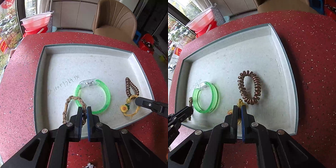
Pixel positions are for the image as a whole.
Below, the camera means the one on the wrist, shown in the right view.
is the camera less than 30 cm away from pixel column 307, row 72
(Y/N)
Y

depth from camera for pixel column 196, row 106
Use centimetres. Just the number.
17.3

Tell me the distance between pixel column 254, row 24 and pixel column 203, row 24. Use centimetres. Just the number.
82.0

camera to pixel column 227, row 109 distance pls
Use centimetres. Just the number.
15.9

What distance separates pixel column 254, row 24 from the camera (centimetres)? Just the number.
21.5

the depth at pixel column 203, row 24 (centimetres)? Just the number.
65.3

